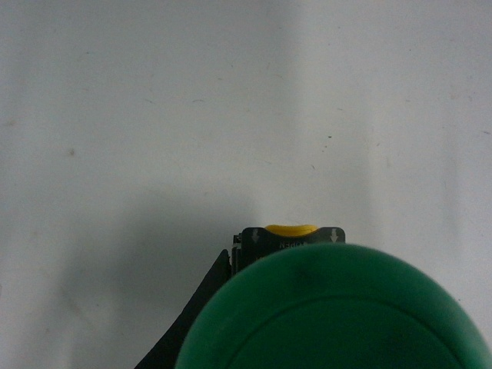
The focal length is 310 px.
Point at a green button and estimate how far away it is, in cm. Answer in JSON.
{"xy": [330, 315], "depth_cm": 5.6}
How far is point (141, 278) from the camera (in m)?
0.109
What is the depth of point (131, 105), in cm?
11.7
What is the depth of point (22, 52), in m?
0.117
